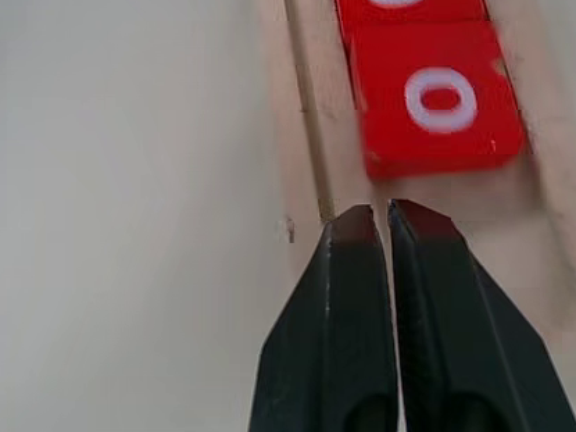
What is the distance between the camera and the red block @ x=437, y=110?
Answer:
10.8 cm.
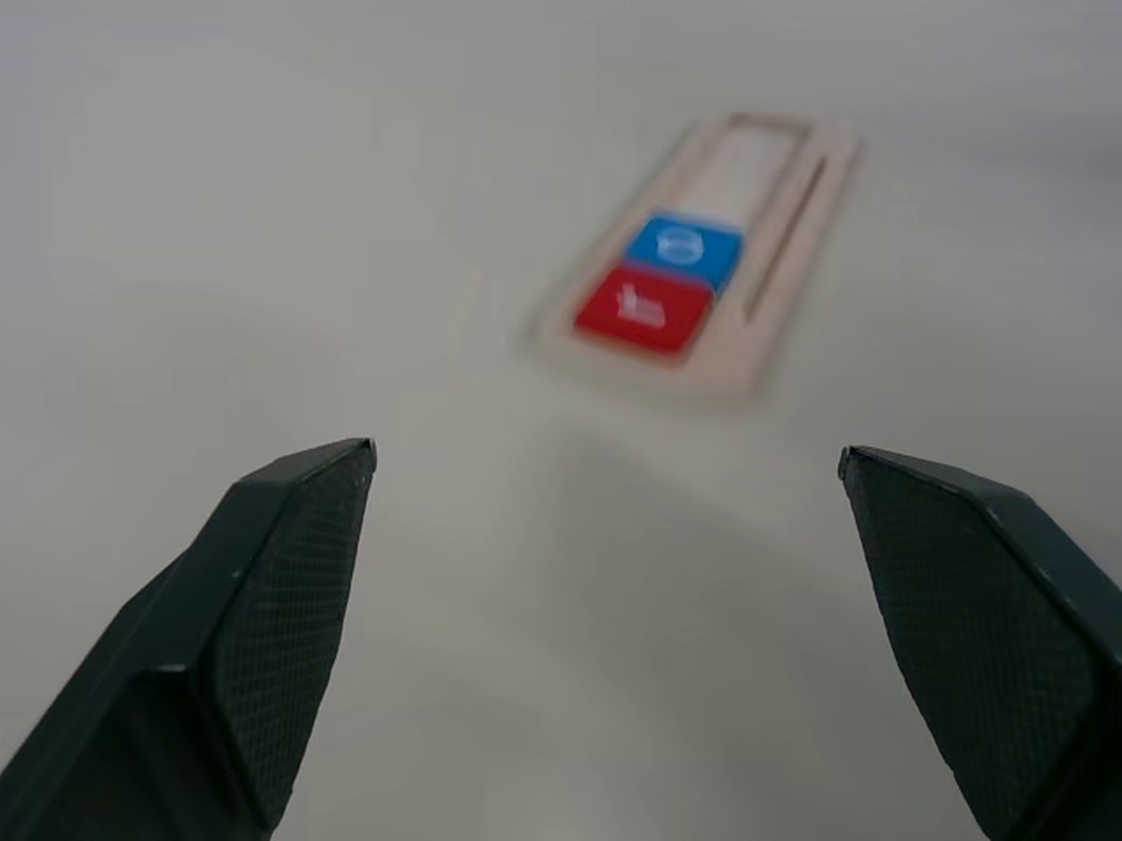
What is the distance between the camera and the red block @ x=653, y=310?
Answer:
19.3 cm.
